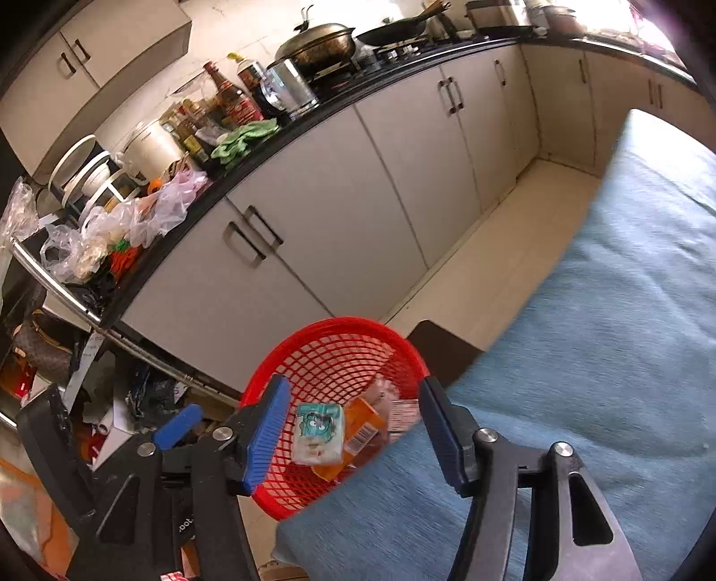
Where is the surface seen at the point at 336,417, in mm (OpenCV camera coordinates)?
(-18, 123, 294)

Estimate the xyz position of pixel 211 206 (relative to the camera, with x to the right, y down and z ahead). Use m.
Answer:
(-0.302, -0.219, 0.504)

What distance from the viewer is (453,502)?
3.73 inches

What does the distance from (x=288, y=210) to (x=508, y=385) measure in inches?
24.30

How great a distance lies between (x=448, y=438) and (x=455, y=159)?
100.2 centimetres

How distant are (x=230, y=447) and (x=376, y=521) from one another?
0.08 m

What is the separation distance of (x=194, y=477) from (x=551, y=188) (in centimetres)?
157.4

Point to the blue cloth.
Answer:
(604, 358)

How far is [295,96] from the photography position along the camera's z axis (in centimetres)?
51.9

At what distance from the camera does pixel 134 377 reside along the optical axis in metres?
0.66

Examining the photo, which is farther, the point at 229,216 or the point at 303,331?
the point at 229,216

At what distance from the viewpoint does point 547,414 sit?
0.10m

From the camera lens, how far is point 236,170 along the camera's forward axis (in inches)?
19.46

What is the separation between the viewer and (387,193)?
0.75 m

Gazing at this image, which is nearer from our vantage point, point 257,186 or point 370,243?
point 257,186

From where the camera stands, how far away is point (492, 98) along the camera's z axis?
0.76 meters

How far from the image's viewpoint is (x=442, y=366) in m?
0.38
